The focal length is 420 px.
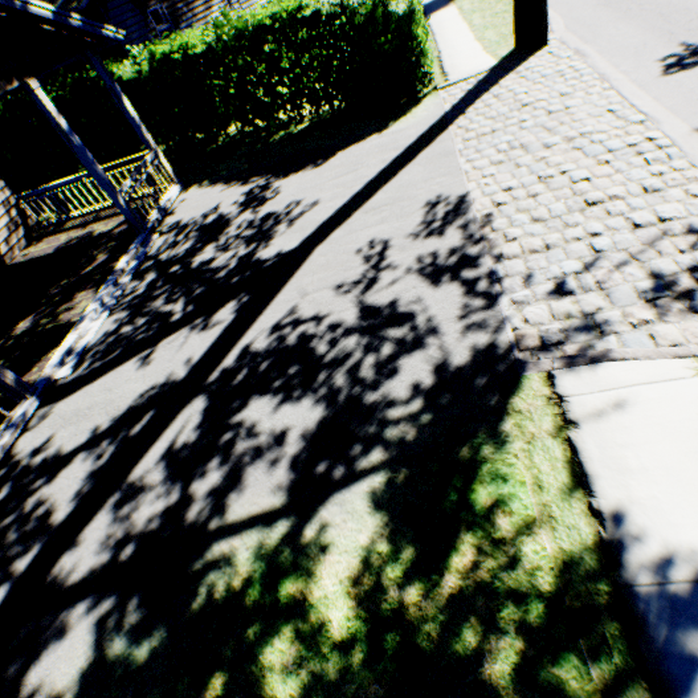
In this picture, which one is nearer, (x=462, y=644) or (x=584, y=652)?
(x=584, y=652)

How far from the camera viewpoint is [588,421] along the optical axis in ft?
13.2

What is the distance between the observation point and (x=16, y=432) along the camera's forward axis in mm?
6857

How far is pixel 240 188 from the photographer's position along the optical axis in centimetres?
1115

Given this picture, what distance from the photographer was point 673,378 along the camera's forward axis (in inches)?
158

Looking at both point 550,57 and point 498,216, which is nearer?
point 498,216

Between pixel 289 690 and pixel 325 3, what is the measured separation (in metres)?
12.7

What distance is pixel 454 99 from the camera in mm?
10613

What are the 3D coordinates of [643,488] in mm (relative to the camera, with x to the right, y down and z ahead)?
(2491, 1175, 3495)

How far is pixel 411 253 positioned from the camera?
22.7ft

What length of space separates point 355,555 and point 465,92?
1124cm

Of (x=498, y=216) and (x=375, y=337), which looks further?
(x=498, y=216)

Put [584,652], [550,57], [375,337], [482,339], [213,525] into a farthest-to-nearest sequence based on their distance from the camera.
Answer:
[550,57] > [375,337] > [482,339] > [213,525] > [584,652]

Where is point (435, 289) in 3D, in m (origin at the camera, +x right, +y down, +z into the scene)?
(1.27, -0.87, 6.14)

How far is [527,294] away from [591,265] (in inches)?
35.0

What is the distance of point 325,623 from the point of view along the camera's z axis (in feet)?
12.2

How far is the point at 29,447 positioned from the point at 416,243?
22.5 ft

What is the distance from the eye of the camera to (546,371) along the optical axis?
4546 mm

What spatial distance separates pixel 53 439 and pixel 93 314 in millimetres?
2896

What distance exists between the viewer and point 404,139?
9.98 meters

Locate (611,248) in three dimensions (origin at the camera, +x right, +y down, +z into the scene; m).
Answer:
(3.48, -1.33, 5.46)

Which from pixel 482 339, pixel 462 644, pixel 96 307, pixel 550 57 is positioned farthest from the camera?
pixel 550 57

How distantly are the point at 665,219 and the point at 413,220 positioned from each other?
12.2ft
